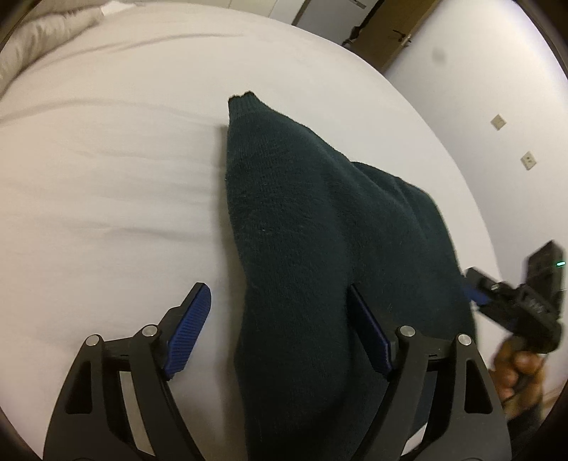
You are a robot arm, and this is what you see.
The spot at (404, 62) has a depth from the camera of 150 centimeters.
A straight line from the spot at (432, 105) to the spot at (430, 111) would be 7 centimeters long.
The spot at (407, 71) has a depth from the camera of 149 centimeters.
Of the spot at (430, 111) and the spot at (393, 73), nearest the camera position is the spot at (430, 111).
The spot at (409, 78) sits 148 centimeters from the camera.
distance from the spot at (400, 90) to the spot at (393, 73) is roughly 31 centimeters
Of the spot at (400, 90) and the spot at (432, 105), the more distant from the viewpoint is the spot at (400, 90).
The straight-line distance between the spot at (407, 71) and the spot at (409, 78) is 12 centimeters.
